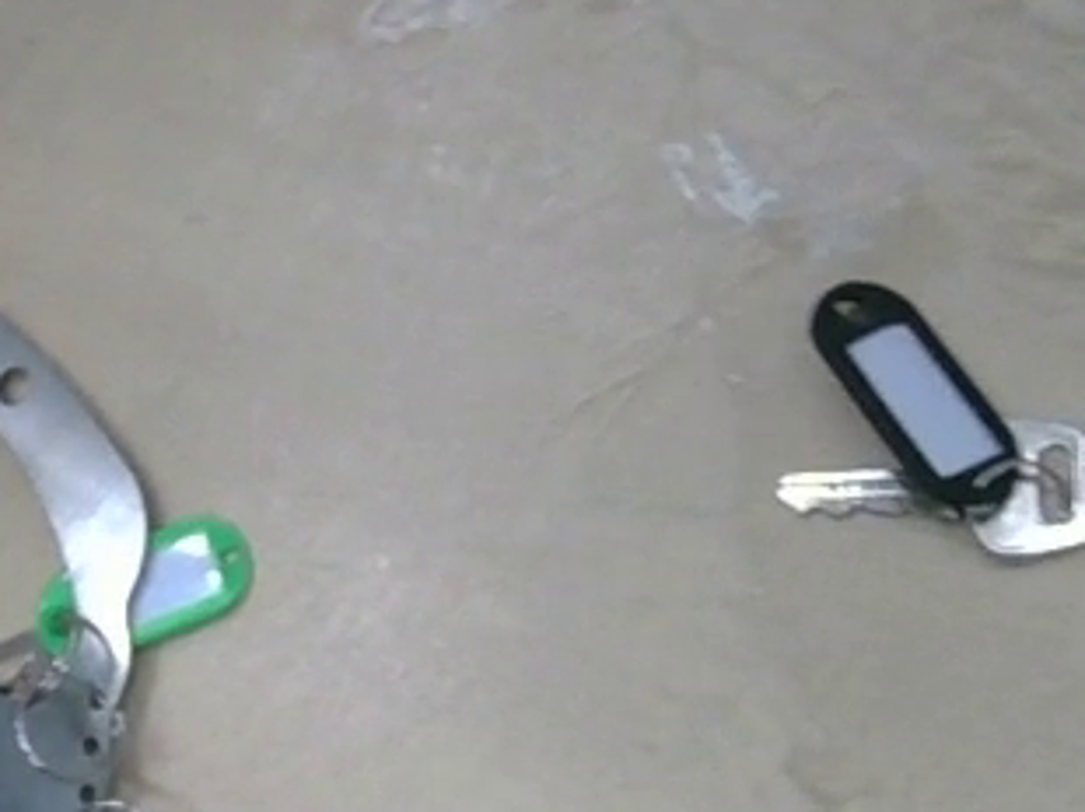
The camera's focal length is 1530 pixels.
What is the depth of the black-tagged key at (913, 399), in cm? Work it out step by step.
Physical size ≈ 4.9 cm
Edges: (828, 291), (998, 505)
Apparent size = sqrt((998 - 828)^2 + (505 - 291)^2) = 273 px
Depth = focal length * physical size / apparent size = 1530 * 4.9 / 273 = 27.5 cm
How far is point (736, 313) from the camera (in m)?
0.290
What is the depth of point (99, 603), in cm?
32.3
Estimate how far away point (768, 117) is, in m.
0.293
